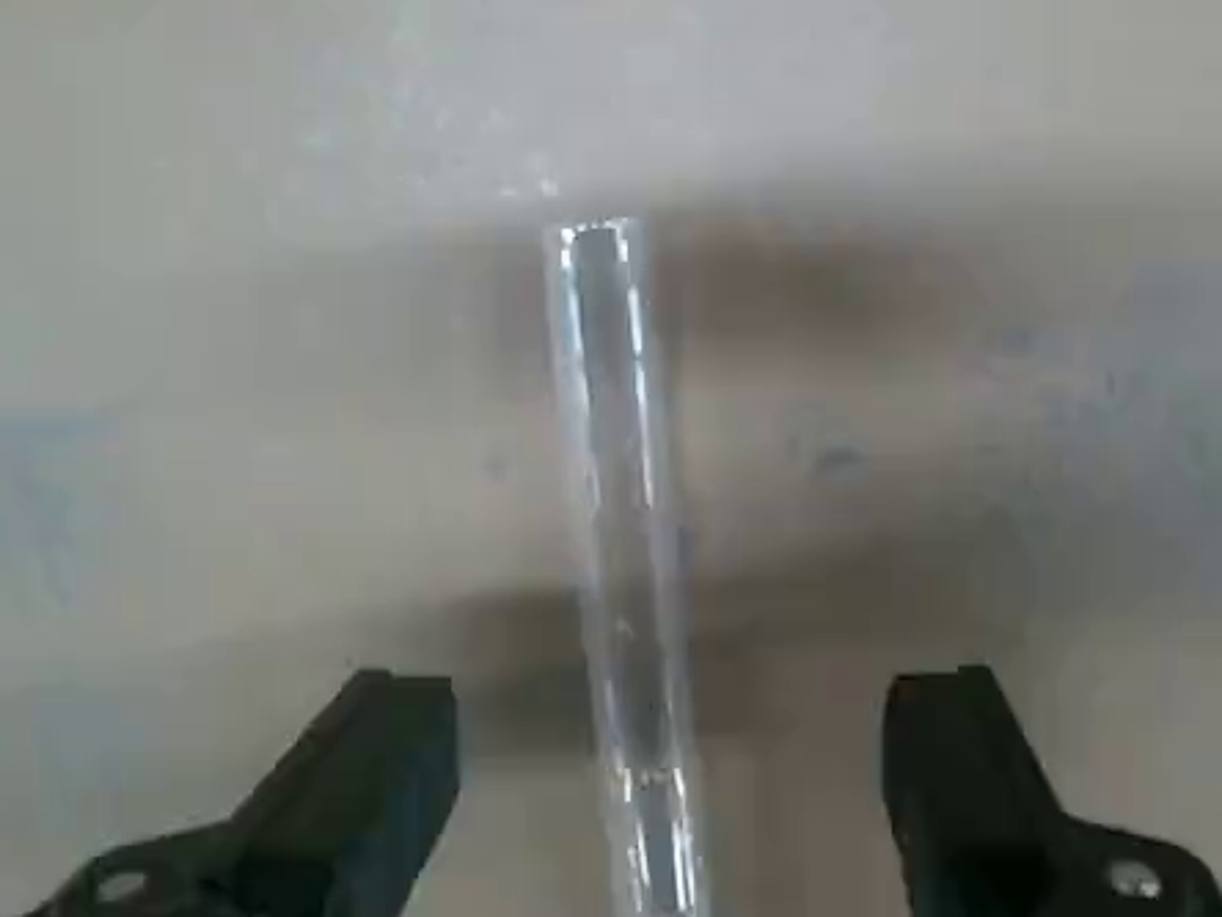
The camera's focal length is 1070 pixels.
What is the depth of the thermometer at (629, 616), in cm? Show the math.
Real size ≈ 1.8 cm
Endpoints: (581, 622), (677, 611)
Size in the image = sqrt((677 - 581)^2 + (622 - 611)^2) = 97 px
Distance = focal length * real size / size in the image = 1070 * 1.8 / 97 = 19.9 cm
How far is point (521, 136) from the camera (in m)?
0.184
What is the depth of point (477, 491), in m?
0.193
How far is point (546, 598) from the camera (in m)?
0.196
